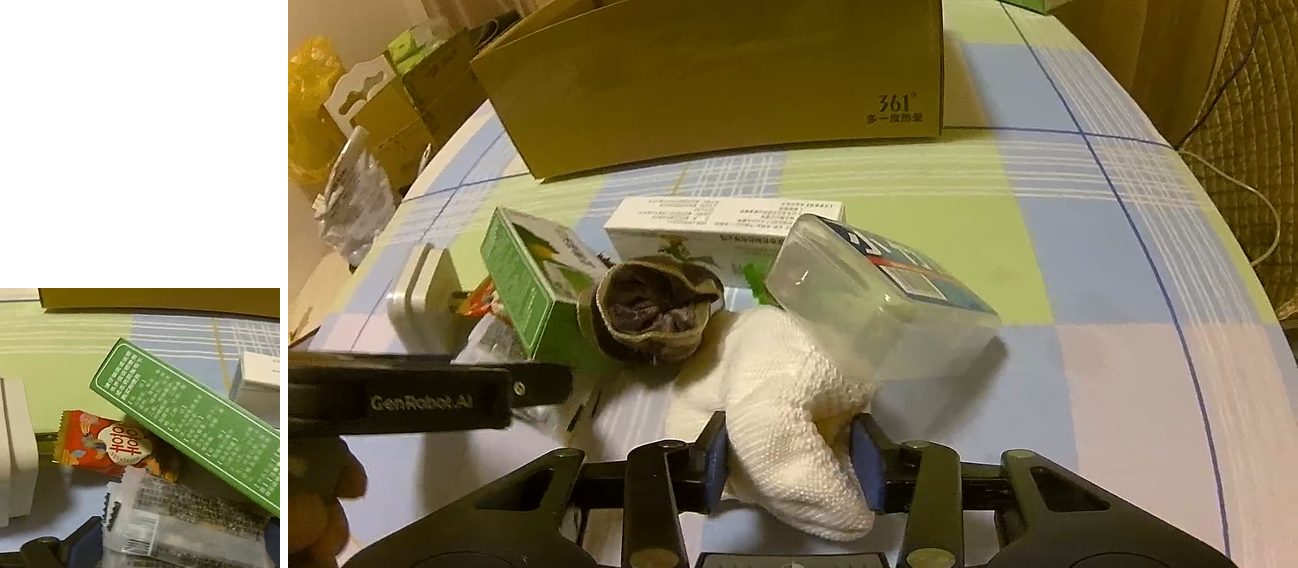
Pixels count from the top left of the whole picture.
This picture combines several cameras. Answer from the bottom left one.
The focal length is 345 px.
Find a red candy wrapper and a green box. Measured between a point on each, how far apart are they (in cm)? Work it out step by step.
Red candy wrapper: at (109, 447), depth ≈ 17.1 cm
Green box: at (206, 429), depth ≈ 14.6 cm
Offset across the image ≈ 4.8 cm
Depth offset = 17.1 − 14.6 = 2.5 cm
Distance = √(offset across the image² + depth offset²) = √(4.8² + 2.5²) = 5.4 cm
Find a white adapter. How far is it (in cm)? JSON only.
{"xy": [3, 442], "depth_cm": 12.0}
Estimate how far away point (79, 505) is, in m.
0.174
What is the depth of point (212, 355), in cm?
25.7
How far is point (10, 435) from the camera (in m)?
0.128
